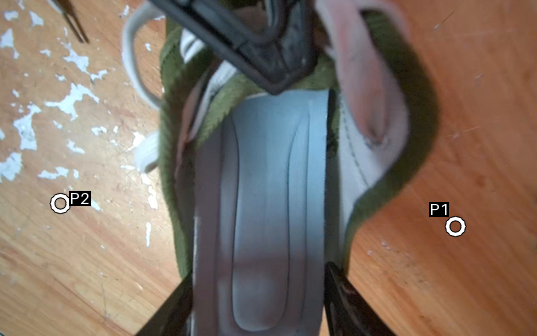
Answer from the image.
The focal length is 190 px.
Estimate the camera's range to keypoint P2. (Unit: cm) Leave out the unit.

14.6

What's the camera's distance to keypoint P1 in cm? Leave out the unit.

17.7

